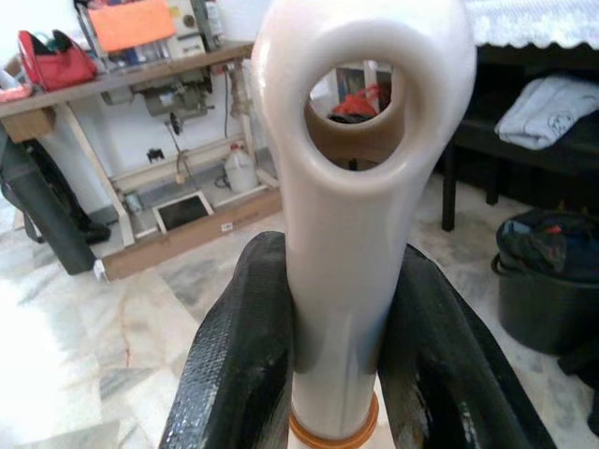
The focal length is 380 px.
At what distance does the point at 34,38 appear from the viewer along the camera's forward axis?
1276 mm

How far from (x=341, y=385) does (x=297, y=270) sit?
3.3 centimetres

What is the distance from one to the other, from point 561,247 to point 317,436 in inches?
38.19

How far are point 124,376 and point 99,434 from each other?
0.168 metres

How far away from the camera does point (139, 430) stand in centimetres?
96.7

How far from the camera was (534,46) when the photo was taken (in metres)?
0.961

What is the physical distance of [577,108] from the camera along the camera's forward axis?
941 millimetres

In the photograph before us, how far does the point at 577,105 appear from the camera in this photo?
942 mm

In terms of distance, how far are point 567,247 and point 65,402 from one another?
1376mm

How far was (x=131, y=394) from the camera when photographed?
1.061 m

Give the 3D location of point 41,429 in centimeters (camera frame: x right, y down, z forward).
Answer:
(-70.2, 54.9, 101.5)

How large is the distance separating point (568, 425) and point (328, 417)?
100.3 cm

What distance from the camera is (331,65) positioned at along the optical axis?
2.68 inches

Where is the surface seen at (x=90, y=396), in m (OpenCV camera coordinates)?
(-0.611, 0.490, 1.079)

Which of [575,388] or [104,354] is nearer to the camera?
[575,388]

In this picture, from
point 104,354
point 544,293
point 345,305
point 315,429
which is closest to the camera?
point 345,305

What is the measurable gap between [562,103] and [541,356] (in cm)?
63.5

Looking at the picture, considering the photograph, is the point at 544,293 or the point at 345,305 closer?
the point at 345,305

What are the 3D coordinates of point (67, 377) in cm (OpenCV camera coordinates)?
(-71.8, 46.5, 114.8)

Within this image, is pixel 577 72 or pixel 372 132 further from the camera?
pixel 577 72

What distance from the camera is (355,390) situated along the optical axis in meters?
0.085

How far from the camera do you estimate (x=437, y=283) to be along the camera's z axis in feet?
0.241

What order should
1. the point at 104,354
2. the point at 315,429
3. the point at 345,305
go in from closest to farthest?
the point at 345,305
the point at 315,429
the point at 104,354
